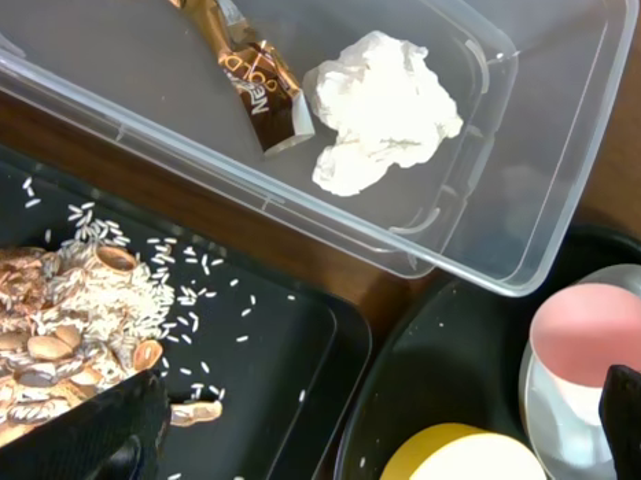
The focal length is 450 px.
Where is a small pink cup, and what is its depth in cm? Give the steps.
Pixel: (596, 328)
Edges: (554, 379), (640, 300)
Size in the image = sqrt((640 - 554)^2 + (379 - 300)^2) = 117 px
Actual size: about 7.8 cm
Distance = focal length * actual size / size in the image = 450 * 7.8 / 117 = 30.0 cm
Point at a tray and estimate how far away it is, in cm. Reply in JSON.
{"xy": [287, 372], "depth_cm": 27.7}
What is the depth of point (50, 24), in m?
0.230
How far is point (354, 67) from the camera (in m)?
0.246
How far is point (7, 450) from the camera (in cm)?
6.2
